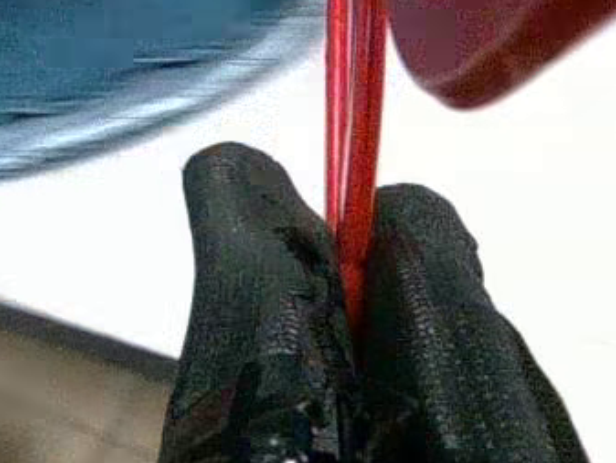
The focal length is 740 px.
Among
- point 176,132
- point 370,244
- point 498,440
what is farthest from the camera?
point 176,132

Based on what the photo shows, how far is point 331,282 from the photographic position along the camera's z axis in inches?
2.84

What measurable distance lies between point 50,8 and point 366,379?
10.47 inches

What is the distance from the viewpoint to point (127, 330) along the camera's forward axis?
8.27 inches

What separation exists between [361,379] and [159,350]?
0.145 metres

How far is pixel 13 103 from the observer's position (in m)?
0.261

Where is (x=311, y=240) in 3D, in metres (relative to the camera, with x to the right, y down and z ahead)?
(0.000, 0.001, 0.076)

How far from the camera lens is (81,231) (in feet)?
0.764

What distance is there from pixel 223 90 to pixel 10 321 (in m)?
0.109

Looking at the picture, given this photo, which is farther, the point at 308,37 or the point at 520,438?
the point at 308,37

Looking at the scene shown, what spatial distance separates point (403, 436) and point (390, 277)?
0.017 metres

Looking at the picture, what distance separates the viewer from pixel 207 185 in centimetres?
8.4

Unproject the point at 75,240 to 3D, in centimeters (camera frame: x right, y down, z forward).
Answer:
(-7.2, 0.3, 23.1)

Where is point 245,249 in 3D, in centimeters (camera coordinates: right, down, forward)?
(-0.6, 0.2, 7.2)

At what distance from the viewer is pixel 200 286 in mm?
72

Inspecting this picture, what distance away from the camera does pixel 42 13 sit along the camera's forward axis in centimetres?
28.7

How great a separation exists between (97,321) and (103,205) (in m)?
0.043

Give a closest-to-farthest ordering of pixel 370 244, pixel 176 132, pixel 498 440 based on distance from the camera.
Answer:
pixel 498 440, pixel 370 244, pixel 176 132

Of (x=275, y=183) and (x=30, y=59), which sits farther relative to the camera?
(x=30, y=59)

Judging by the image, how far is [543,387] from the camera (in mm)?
67

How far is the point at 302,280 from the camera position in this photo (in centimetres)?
6.9

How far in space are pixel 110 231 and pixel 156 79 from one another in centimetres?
7.0

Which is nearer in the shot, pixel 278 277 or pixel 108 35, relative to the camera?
pixel 278 277
